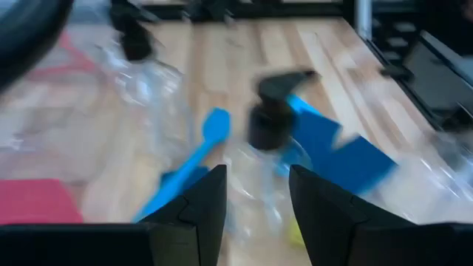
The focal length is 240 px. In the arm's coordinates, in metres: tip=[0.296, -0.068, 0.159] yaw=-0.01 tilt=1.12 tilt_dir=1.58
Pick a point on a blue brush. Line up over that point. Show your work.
Blue brush: pixel (194, 170)
Going straight down, the gripper lands: below the image
Offset right in the image ≈ -0.070 m
Offset up in the image ≈ 0.110 m
Image right, in the arm's axes = (cos(yaw), sin(yaw)) = (cos(-0.01), sin(-0.01)) = (1.000, -0.010)
Image up, in the arm's axes = (-sin(yaw), cos(yaw)) = (0.010, 1.000)
Move = offset right · image right + offset up · image up = -0.070 · (1.000, -0.010) + 0.110 · (0.010, 1.000) = (-0.069, 0.111) m
New position = tip + move = (0.296, -0.068) + (-0.069, 0.111) = (0.227, 0.043) m
Length of the move = √((-0.069)² + 0.111²) = 0.131 m
Lined up before the move (within 0.02 m)? 0.131 ≥ 0.02, so no
